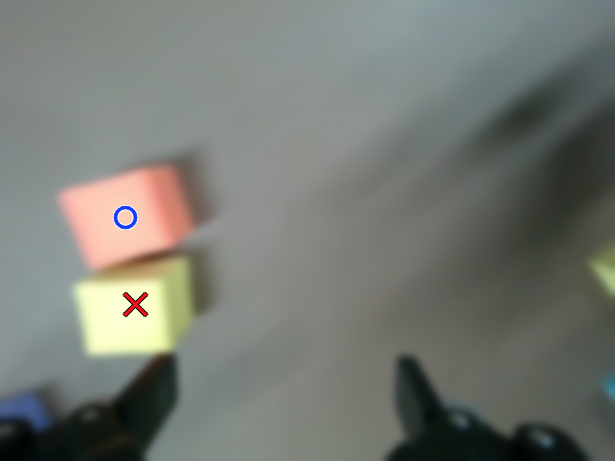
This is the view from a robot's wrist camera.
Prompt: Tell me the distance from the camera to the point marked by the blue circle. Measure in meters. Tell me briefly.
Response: It's 0.264 m away.

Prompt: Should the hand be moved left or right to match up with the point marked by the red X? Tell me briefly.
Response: Looks like left.

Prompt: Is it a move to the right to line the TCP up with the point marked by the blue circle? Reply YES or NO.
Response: NO

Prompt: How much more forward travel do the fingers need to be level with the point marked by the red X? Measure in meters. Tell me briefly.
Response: 0.115 m ahead.

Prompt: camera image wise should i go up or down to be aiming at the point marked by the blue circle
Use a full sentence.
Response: It has to go up to point at the point marked by the blue circle.

